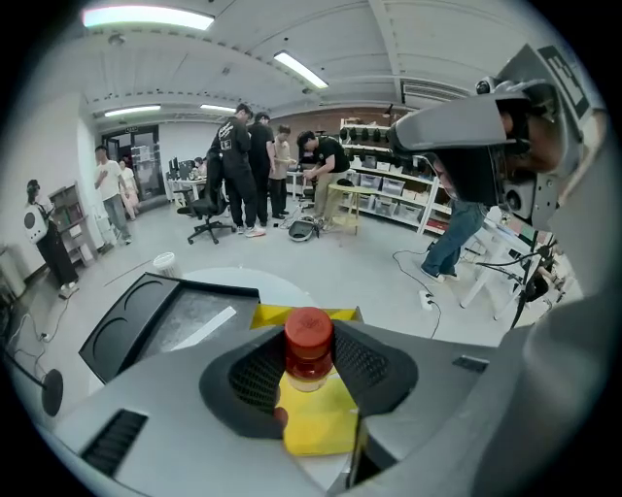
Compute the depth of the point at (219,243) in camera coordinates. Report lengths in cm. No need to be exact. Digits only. 176
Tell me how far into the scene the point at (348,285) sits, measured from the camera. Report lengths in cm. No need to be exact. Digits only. 132
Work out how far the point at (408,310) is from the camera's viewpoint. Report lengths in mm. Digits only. 1076
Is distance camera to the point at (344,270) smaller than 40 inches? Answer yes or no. no
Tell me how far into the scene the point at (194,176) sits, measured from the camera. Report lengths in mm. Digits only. 2009
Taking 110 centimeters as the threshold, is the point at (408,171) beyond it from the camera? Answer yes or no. yes
